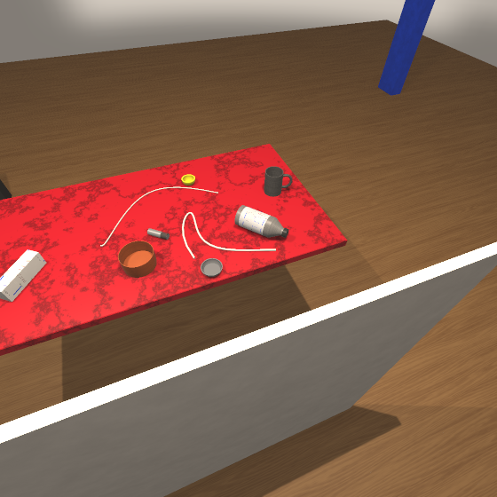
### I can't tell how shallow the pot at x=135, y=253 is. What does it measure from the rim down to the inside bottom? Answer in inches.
1.7

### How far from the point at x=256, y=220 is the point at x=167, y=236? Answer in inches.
11.6

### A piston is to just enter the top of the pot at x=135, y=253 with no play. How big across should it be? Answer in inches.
3.9

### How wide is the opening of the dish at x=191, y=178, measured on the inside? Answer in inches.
1.7

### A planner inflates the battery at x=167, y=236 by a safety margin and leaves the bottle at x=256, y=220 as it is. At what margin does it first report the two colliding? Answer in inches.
8.6

